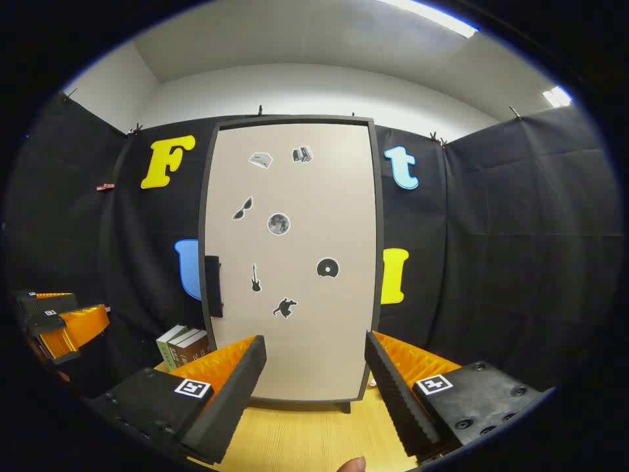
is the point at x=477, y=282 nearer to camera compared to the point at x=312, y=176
No.
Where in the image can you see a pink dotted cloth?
I can't tell, because I don't see any pink dotted cloth.
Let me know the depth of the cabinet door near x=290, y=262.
0.36 m.
